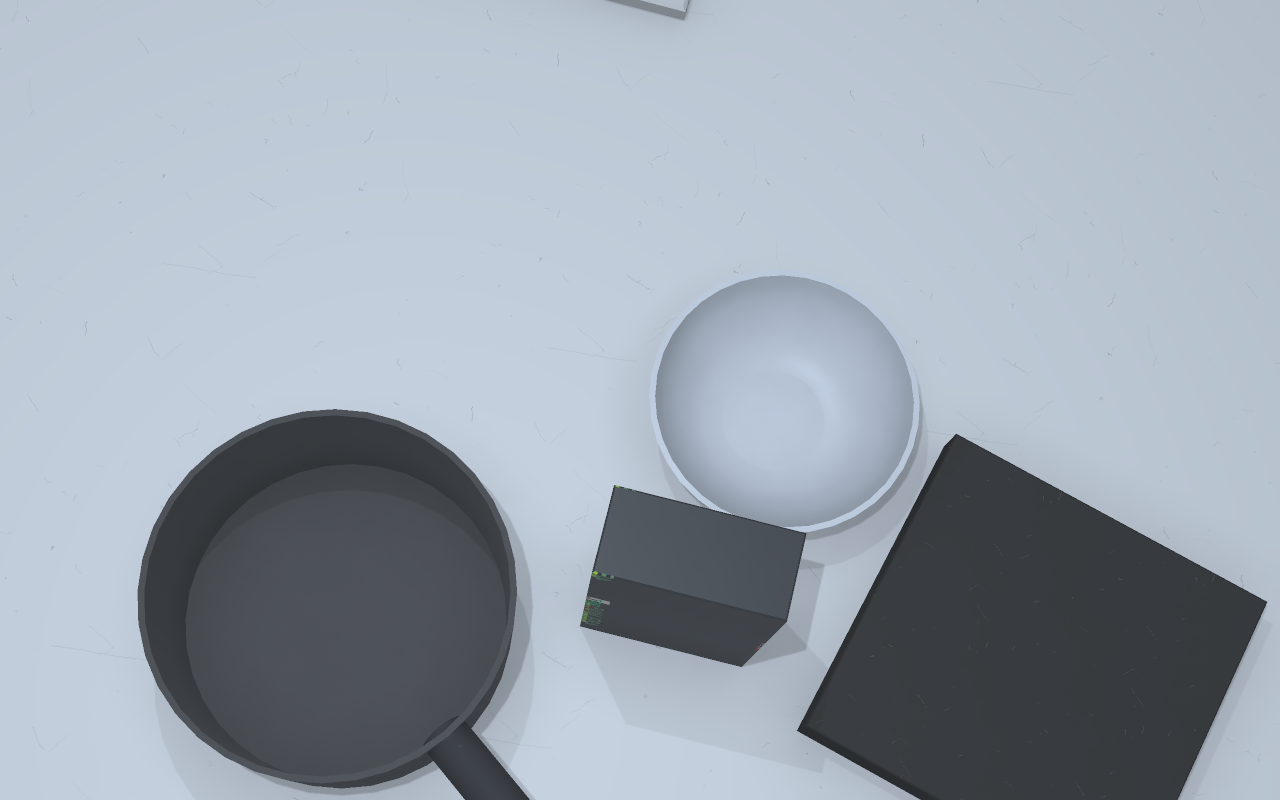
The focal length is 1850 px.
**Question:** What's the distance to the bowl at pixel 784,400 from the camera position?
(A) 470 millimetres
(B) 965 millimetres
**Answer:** (B)

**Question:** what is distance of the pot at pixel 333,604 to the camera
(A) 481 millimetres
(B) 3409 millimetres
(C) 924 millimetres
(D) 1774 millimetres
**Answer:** (C)

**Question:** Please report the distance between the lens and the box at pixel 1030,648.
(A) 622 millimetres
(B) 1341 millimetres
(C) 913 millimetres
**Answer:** (C)

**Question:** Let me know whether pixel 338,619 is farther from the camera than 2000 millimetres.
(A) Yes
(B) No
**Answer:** (B)

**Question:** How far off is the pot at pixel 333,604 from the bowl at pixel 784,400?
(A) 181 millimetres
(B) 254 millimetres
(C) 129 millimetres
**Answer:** (B)

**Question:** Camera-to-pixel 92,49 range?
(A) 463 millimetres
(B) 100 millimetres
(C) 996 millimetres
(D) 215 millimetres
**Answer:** (C)

